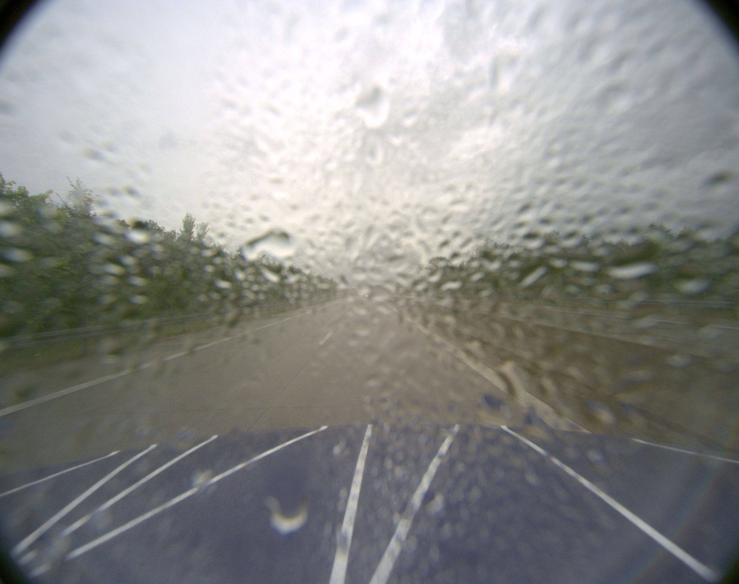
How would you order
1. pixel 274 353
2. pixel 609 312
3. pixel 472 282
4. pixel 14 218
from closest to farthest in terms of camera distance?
1. pixel 274 353
2. pixel 14 218
3. pixel 609 312
4. pixel 472 282

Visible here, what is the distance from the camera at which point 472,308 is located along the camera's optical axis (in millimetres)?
23107

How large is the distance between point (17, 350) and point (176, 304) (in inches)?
372

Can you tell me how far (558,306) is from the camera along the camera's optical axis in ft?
71.1

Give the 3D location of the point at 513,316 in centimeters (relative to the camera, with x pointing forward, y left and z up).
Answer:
(1630, -897, -133)

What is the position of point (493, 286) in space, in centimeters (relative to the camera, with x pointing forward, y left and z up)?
(3924, -1859, 127)

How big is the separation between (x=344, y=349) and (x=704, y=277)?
68.2 ft

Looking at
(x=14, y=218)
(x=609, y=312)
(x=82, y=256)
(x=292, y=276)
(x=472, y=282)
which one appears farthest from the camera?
(x=472, y=282)

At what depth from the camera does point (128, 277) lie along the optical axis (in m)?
12.2

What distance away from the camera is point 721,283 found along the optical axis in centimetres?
1426

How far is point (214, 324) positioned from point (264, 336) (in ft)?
25.5

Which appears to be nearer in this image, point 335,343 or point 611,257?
point 335,343

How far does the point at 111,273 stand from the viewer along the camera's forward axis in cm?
1123

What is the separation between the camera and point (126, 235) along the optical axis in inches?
2330

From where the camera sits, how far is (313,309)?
87.3 ft

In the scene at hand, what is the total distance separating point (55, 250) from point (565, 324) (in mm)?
21436

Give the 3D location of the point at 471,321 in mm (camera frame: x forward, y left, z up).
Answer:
(8396, -3261, -851)

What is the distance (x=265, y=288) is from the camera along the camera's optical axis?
27.8m

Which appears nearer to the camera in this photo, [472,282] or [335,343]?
[335,343]

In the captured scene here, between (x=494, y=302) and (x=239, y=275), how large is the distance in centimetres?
2871

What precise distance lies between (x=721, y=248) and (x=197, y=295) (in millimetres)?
31399

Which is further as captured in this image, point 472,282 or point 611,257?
point 472,282

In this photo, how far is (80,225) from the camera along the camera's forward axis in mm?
10534
